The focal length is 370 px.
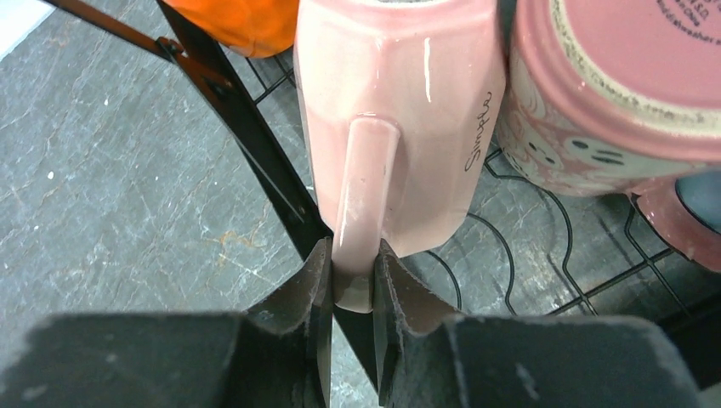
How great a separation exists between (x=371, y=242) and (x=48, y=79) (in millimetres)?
422

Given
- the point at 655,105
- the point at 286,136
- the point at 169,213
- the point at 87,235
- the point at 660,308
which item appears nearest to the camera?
the point at 655,105

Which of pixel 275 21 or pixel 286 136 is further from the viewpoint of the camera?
pixel 286 136

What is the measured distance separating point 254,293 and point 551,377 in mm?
274

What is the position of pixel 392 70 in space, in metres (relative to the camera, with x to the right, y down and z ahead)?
(0.011, -0.042, 0.114)

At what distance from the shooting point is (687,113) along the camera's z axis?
3.31 inches

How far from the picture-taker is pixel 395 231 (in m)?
0.152

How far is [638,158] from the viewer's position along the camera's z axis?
96 mm

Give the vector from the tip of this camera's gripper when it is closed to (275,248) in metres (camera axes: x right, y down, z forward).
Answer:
(-0.061, 0.016, 0.128)

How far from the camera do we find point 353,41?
0.117m

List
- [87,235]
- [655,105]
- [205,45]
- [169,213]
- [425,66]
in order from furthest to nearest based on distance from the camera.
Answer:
[87,235], [169,213], [205,45], [425,66], [655,105]

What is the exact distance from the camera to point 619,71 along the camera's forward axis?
0.089 metres

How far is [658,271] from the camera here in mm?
184

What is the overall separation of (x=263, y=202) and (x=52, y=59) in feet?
0.946

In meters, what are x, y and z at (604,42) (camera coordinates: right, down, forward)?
(0.061, -0.040, 0.090)

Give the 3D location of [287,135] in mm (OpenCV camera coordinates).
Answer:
(-54, -53, 278)

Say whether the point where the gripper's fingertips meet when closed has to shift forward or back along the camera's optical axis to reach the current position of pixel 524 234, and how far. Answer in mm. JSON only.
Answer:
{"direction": "forward", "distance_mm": 75}

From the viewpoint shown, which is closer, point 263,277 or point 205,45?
point 205,45

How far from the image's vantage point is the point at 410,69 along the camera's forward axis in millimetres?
114

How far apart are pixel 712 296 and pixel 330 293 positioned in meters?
0.220

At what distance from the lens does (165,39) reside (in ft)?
0.586

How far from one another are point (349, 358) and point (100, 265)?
0.249 meters

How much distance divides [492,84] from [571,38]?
0.031 metres

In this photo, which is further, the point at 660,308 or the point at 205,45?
the point at 205,45

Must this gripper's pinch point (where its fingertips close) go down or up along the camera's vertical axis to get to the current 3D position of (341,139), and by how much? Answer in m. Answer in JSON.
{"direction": "up", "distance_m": 0.040}

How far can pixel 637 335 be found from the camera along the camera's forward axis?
0.109 feet

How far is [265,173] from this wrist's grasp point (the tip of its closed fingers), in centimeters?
7.3
